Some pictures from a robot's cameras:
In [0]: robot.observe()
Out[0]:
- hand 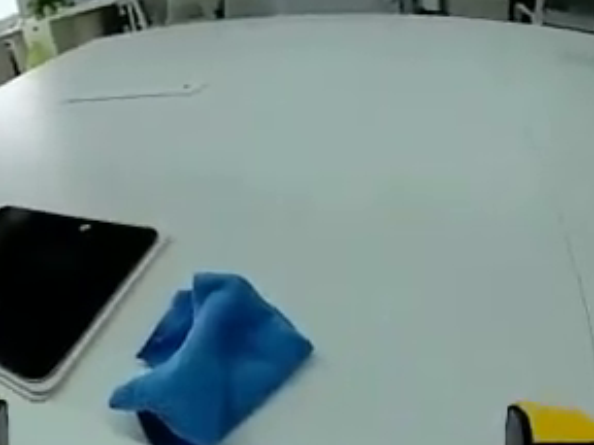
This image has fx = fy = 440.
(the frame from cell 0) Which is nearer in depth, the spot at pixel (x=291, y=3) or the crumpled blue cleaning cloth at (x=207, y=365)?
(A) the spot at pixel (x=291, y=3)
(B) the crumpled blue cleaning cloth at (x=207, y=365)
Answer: B
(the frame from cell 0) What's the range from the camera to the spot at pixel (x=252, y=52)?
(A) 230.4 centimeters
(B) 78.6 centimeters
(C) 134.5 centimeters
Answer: B
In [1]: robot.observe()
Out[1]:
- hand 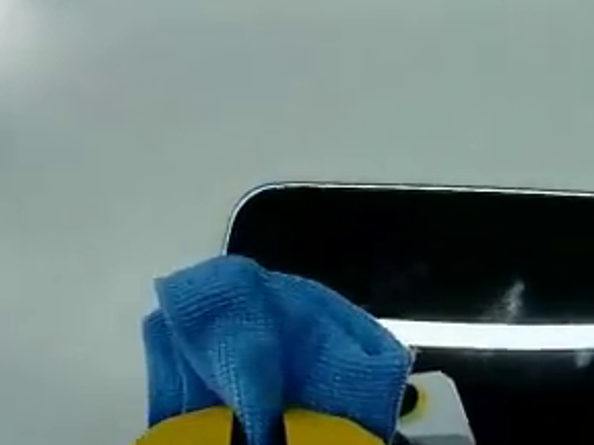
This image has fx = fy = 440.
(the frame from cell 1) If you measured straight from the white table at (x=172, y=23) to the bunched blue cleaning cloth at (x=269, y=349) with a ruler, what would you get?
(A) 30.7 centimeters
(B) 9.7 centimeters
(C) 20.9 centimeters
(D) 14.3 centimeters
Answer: C
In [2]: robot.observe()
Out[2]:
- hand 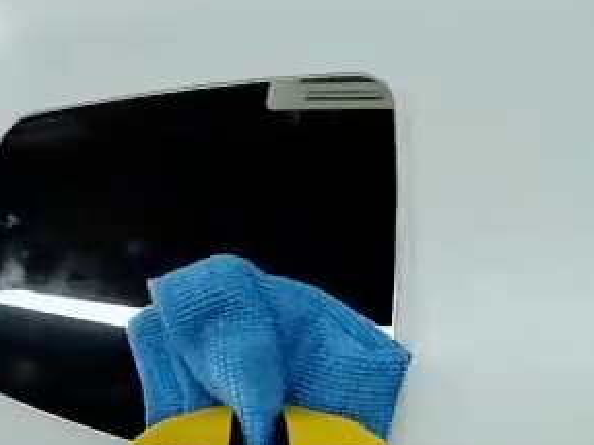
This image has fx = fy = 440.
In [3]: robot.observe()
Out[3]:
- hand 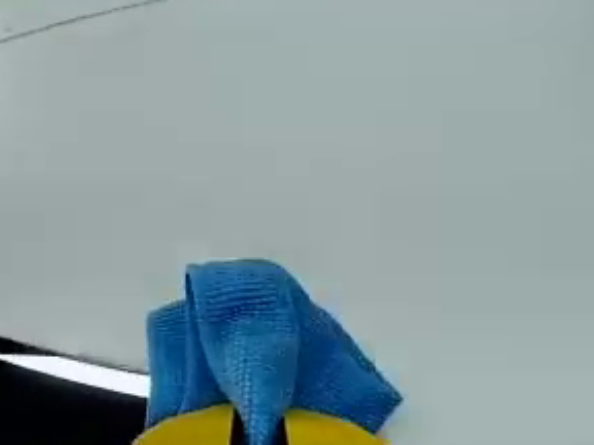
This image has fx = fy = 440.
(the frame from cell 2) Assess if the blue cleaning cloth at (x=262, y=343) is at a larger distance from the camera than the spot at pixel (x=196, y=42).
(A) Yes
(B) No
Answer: B
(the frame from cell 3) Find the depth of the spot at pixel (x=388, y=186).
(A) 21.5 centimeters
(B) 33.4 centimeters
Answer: A
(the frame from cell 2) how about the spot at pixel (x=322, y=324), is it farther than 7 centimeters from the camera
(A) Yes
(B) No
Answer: A
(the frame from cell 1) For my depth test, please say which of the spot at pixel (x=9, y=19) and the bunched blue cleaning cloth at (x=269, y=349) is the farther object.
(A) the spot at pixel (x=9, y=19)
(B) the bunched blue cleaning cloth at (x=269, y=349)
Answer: A
